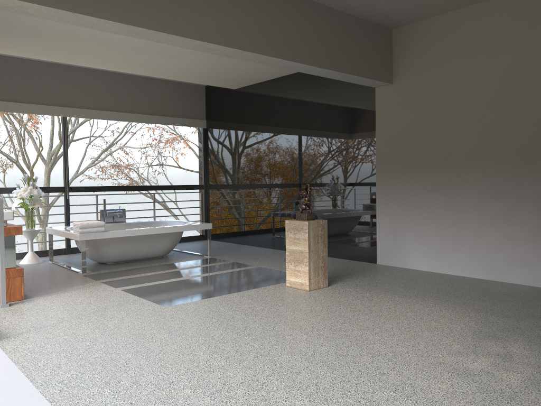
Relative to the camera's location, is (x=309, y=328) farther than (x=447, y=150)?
No

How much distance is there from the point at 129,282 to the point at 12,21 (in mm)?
2990

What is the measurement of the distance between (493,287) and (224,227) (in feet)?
16.8

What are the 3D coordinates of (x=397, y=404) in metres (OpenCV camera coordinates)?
(0.61, 1.00, 2.26)

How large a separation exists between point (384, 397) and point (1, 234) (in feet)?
11.8

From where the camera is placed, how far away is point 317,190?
6956mm

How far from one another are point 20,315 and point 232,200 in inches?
193

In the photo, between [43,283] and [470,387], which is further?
[43,283]

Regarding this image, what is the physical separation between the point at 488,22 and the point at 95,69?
5859 millimetres

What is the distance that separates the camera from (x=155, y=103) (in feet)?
27.6

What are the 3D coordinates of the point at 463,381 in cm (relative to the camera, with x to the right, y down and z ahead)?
(103, 98, 251)

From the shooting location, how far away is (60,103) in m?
7.34

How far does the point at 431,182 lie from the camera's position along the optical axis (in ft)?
18.2

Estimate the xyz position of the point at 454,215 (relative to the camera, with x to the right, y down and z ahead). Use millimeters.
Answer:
(2102, 202, 5365)

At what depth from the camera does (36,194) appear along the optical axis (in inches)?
258

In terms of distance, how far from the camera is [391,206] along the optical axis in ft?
19.7

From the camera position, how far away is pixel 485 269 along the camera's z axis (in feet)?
16.8

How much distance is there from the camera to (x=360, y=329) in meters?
3.43

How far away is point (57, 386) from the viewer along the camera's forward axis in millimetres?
2530

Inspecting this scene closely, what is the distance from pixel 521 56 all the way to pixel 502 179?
1263mm

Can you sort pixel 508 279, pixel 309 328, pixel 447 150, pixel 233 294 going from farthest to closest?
pixel 447 150 → pixel 508 279 → pixel 233 294 → pixel 309 328

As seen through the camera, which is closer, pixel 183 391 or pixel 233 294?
pixel 183 391

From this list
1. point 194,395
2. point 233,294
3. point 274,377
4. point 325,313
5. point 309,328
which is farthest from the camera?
point 233,294
